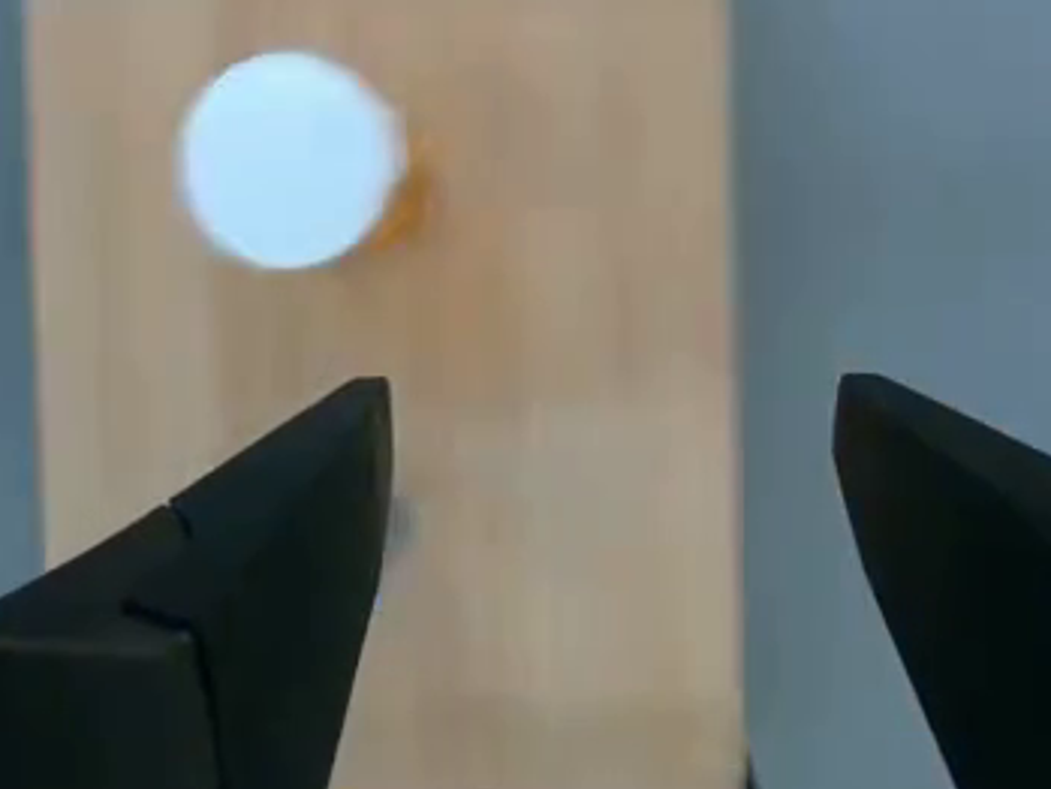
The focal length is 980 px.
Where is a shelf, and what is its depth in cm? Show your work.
Location: (552, 332)
Edges: (33, 273), (728, 259)
Size in pixels = sqrt((728 - 33)^2 + (273 - 259)^2) = 695 px
Physical size: about 19.2 cm
Distance = focal length * physical size / size in pixels = 980 * 19.2 / 695 = 27.1 cm
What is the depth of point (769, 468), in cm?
31.0
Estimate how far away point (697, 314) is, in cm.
26.5
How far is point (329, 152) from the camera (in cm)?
20.4
